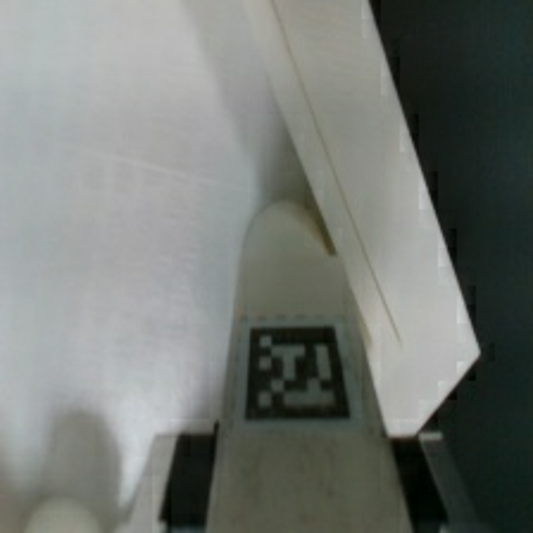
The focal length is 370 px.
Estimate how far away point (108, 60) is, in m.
0.124
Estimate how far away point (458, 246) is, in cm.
14.8
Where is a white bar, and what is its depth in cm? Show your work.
Position in the image: (381, 203)
Edges: (325, 219), (425, 187)
Apparent size = √((425 - 325)² + (219 - 187)²) = 105 px
Physical size ≈ 3.0 cm
Distance from the camera = focal length × physical size / apparent size = 370 × 3.0 / 105 = 10.6 cm
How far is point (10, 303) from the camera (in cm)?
13.9
